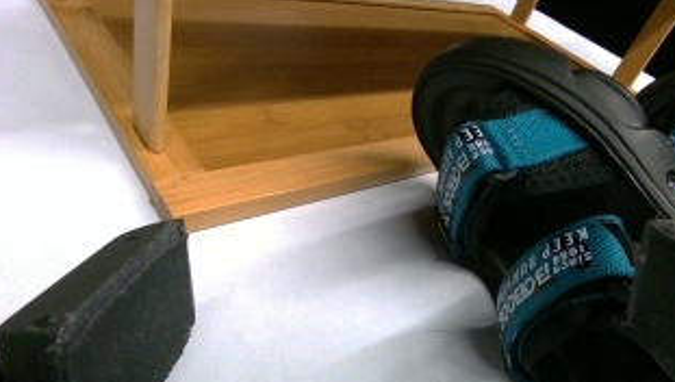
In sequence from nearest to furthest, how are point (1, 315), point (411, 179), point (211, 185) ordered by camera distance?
point (1, 315) → point (211, 185) → point (411, 179)

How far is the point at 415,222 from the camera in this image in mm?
206

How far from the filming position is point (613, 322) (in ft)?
0.333

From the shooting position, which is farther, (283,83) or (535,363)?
(283,83)

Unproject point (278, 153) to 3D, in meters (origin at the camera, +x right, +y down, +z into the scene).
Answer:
(-0.026, -0.017, 0.213)

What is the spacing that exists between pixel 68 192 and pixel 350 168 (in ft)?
0.353

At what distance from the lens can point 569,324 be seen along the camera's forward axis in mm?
117

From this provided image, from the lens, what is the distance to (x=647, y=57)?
1.393ft

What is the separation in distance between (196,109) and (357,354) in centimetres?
13.6

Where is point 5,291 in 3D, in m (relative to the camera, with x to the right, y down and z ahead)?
(-0.091, 0.028, 0.134)

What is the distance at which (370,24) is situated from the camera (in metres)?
0.388

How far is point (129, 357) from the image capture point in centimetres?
7.4

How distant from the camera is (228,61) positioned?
0.878ft

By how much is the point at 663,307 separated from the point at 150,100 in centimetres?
16.3

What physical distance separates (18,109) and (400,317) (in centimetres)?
17.0

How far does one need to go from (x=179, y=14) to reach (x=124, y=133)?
0.467ft

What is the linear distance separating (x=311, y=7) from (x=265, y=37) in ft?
0.285

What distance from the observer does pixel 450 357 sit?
0.154m

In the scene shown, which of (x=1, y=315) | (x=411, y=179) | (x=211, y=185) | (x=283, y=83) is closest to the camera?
(x=1, y=315)

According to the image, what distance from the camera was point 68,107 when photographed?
0.204 meters

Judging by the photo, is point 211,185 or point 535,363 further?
point 211,185

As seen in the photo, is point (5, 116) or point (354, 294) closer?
point (354, 294)

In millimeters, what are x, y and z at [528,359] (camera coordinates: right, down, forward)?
(55, 49, 131)
